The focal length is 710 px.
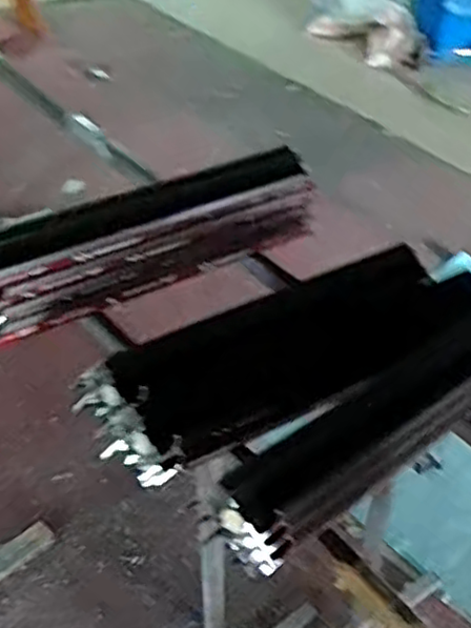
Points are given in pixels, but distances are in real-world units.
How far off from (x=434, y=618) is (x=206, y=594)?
0.74m

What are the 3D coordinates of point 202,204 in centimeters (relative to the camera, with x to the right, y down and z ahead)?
(-4.9, -17.7, 127.6)

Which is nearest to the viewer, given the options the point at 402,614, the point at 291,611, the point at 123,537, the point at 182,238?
the point at 402,614

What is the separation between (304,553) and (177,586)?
32.9 centimetres

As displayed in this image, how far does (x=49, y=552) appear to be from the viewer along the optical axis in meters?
1.93

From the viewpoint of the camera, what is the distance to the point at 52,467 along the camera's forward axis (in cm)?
228.6

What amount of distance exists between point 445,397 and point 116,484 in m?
1.40

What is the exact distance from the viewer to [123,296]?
1.21m

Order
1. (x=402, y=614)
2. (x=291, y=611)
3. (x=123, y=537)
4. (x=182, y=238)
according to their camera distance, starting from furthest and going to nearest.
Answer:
(x=123, y=537) → (x=291, y=611) → (x=182, y=238) → (x=402, y=614)

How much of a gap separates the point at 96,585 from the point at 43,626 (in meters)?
0.16

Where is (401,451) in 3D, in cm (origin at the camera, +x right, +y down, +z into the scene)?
(20.7, 17.1, 86.2)

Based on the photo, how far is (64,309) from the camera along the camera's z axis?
1.19 meters

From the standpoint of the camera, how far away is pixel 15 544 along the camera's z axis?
1967 millimetres

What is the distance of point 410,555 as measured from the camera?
182.8 centimetres

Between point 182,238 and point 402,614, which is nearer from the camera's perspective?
point 402,614

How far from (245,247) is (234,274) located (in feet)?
0.16

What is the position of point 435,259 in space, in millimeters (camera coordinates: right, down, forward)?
(771, -208, 2740)

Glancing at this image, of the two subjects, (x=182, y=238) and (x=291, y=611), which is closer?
(x=182, y=238)

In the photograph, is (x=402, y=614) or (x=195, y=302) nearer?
(x=402, y=614)

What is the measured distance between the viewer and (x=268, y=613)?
66.08 inches

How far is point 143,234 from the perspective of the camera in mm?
1180

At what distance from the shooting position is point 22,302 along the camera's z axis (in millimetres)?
1129

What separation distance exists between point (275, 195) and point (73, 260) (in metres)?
0.36
